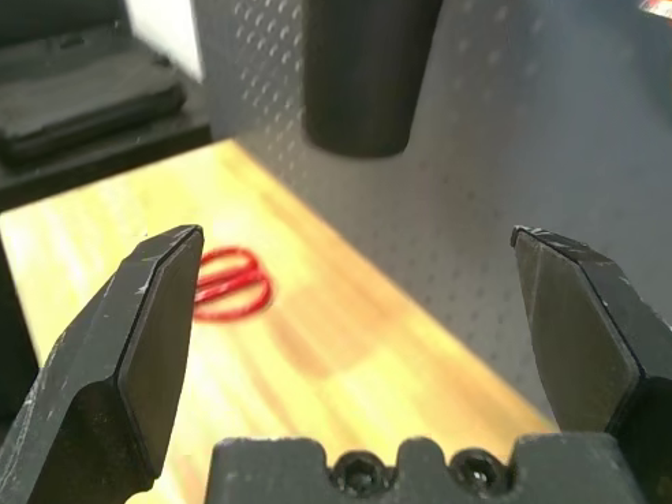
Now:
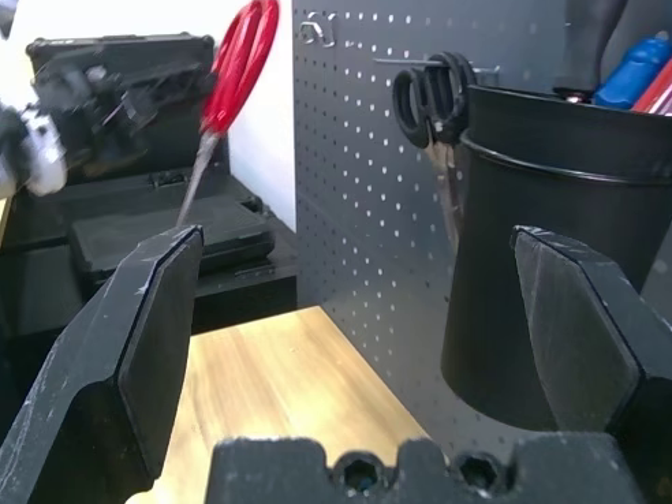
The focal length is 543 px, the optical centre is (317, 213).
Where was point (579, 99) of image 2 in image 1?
out of view
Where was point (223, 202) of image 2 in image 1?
[130, 61]
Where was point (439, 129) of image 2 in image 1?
out of view
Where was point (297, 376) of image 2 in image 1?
[214, 197]
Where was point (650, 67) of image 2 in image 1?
out of view
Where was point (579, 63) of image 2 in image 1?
out of view
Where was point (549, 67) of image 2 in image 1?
out of view
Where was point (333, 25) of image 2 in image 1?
out of view
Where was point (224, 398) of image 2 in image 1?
[153, 220]
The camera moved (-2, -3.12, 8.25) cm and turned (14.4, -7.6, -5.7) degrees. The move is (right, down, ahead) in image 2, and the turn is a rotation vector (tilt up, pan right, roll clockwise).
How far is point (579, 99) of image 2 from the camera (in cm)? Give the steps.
Match in image 1: out of view, so can't triangulate
Depth ≈ 22.2 cm
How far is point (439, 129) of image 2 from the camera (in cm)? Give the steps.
Match in image 1: out of view, so can't triangulate
Depth ≈ 32.7 cm
